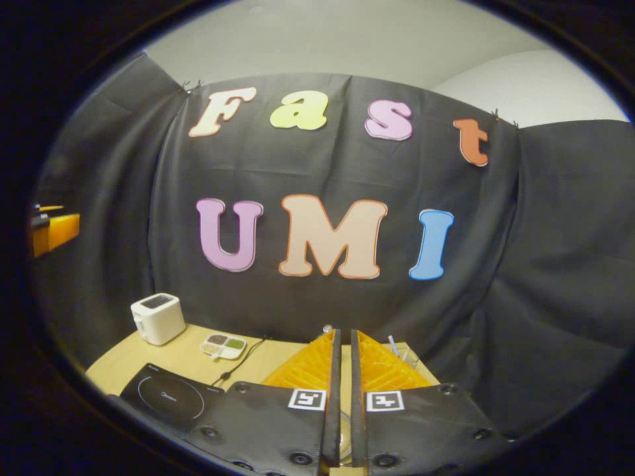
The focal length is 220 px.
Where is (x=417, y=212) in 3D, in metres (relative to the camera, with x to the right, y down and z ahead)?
(0.365, -0.109, 0.715)

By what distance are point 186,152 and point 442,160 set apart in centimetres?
107.2

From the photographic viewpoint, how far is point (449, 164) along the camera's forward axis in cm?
67.7

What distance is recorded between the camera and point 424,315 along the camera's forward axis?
75.2 cm

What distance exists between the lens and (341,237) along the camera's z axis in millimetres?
736

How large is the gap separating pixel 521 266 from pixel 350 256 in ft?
2.406

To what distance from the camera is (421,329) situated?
76.9cm

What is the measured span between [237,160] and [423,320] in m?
1.055

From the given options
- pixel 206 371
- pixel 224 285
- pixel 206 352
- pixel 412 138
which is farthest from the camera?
pixel 224 285

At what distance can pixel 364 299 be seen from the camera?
77.2cm

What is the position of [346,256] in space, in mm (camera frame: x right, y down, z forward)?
(104, 73, 747)

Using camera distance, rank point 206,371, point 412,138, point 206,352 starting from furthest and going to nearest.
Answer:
point 412,138, point 206,352, point 206,371

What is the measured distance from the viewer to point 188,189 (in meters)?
0.753

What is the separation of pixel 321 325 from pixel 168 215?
0.846 m

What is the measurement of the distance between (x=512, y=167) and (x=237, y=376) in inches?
57.66

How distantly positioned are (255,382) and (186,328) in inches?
17.53

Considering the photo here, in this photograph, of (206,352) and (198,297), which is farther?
(198,297)

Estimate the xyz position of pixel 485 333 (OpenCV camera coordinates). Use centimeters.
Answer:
(73.7, 49.5, 64.1)

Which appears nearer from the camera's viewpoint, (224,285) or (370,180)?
(370,180)

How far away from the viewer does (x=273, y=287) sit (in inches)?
30.96

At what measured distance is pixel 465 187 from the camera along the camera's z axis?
27.43 inches

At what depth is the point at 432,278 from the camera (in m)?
0.742

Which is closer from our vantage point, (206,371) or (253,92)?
(206,371)
